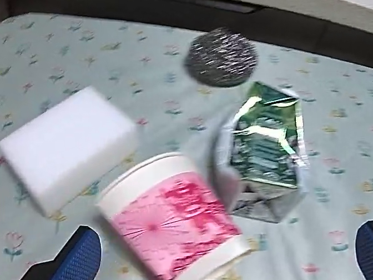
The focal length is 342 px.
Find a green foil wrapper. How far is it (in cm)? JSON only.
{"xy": [264, 147], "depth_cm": 28.5}
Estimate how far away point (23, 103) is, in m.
0.298
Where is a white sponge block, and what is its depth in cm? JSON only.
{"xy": [69, 149], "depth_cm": 23.6}
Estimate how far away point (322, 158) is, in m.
0.317
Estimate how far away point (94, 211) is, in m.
0.240
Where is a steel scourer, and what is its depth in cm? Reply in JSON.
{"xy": [222, 56], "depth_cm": 34.5}
